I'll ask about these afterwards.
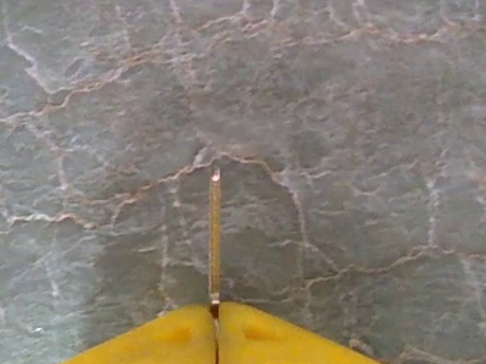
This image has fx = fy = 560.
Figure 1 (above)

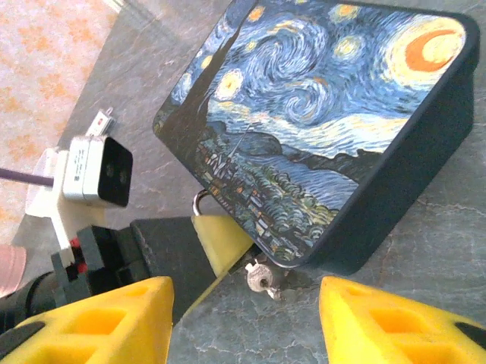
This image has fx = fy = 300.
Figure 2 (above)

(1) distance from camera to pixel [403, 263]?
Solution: 16.6 centimetres
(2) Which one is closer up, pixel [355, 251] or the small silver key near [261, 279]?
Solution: pixel [355, 251]
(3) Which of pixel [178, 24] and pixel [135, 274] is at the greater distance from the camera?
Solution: pixel [178, 24]
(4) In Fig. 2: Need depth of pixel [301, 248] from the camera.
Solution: 12.6 centimetres
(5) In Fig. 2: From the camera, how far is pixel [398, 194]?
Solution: 14.7 centimetres
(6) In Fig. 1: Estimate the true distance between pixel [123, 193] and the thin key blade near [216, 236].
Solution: 1.9 centimetres
